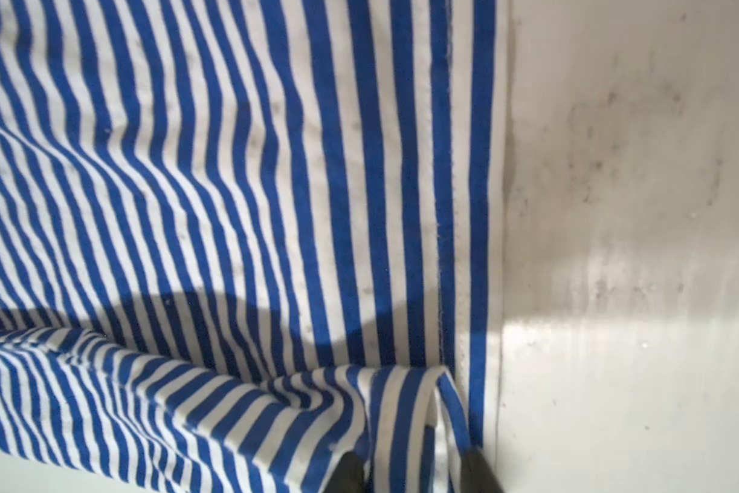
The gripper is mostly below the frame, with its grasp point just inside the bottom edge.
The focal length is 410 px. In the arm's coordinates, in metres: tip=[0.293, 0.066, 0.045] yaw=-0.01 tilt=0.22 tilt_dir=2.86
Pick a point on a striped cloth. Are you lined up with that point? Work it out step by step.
Striped cloth: pixel (161, 121)
Where the gripper would land: (418, 407)
Offset right in the image ≈ -0.074 m
Offset up in the image ≈ 0.068 m
Image right, in the arm's axes = (cos(yaw), sin(yaw)) = (cos(-0.01), sin(-0.01)) = (1.000, -0.010)
Image up, in the arm's axes = (-sin(yaw), cos(yaw)) = (0.010, 1.000)
Move = offset right × image right + offset up × image up = -0.074 × (1.000, -0.010) + 0.068 × (0.010, 1.000) = (-0.073, 0.069) m
Target = tip + move = (0.293, 0.066) + (-0.073, 0.069) = (0.220, 0.135) m
Length of the move = √((-0.073)² + 0.069²) = 0.100 m
Lined up (within 0.02 m)? 0.100 ≥ 0.02, so no
